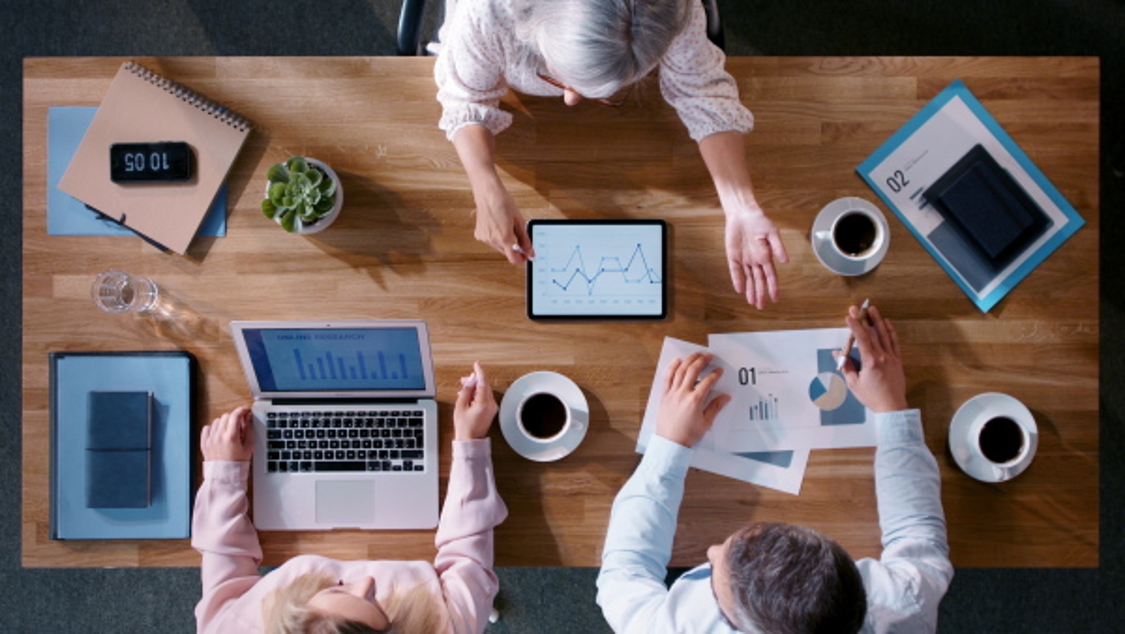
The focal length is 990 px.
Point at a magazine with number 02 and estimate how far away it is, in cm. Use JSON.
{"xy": [970, 196], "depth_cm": 168.8}
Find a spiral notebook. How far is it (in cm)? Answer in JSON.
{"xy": [154, 124], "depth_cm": 170.1}
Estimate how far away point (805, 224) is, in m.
1.71
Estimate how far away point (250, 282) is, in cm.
172.3
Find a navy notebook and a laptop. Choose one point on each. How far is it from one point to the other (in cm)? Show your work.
Navy notebook: pixel (130, 436), depth: about 169.9 cm
Laptop: pixel (342, 424), depth: about 170.1 cm
Difference across the image: about 36.4 cm
Depth difference = 170.1 - 169.9 = 0.2 cm
Total distance = sqrt(difference across the image^2 + depth difference^2) = sqrt(36.4^2 + 0.2^2) = 36.4 cm
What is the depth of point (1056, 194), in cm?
170.5
